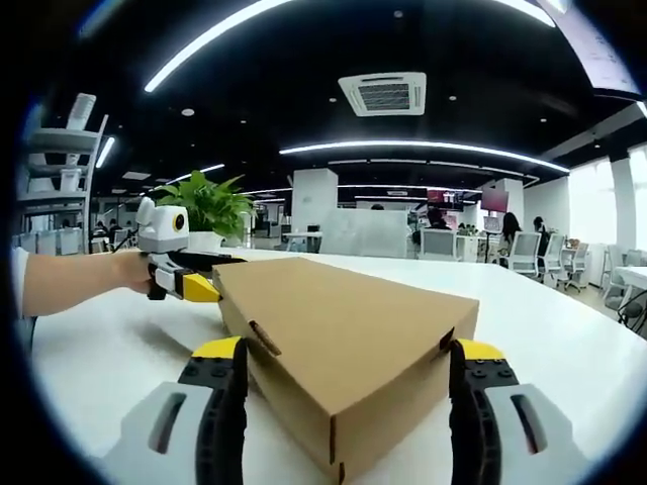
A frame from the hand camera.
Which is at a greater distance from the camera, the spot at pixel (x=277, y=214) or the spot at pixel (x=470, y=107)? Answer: the spot at pixel (x=277, y=214)
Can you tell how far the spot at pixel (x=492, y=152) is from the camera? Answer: 3.14 m
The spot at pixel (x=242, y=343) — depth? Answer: 0.10 m
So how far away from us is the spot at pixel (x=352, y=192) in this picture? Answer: 5.45 m
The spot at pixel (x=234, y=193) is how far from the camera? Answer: 0.67 m
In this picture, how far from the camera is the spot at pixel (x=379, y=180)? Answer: 5.34 m
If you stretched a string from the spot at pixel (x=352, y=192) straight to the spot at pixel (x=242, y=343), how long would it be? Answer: 5.56 m
